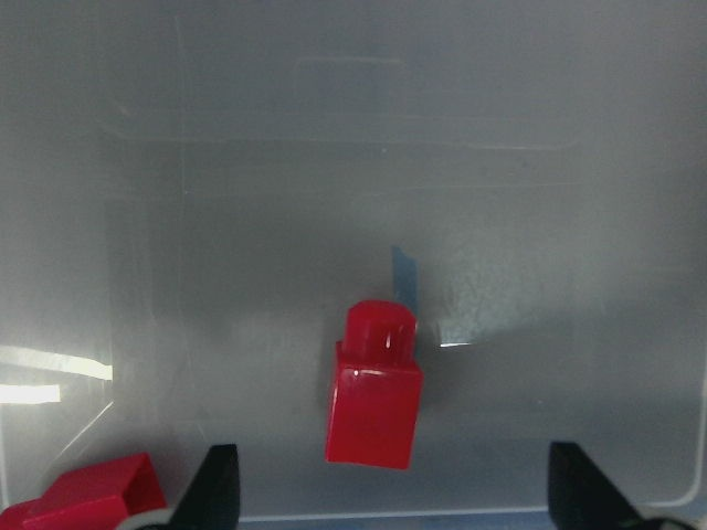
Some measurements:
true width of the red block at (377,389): 3.1 centimeters
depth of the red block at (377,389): 18.2 centimeters
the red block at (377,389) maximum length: 5.9 centimeters
